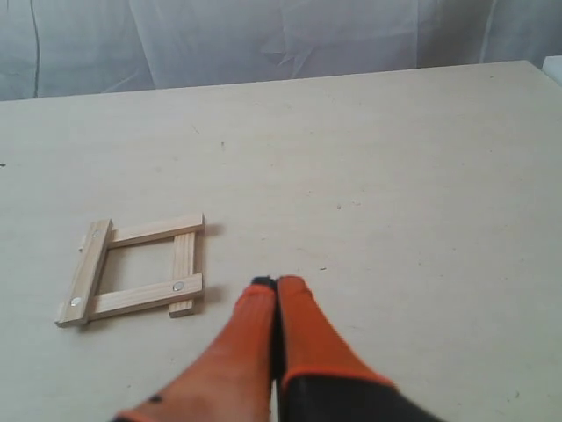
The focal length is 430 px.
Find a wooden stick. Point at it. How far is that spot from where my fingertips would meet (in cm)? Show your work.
Where the fingertips would meet: pixel (277, 308), depth ≈ 12.0 cm
Wooden stick: pixel (75, 309), depth ≈ 32.2 cm
Ahead = object depth − fingertip depth = 32.2 − 12.0 = 20.2 cm
Right of the fingertips ≈ -15.1 cm
Down from the fingertips ≈ 5.4 cm
Straight-line distance = √(ahead² + right² + down²) = √(20.2² + (-15.1)² + 5.4²) = 25.8 cm
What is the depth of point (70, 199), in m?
0.463
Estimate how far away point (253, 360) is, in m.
0.076
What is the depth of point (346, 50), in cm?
76.2
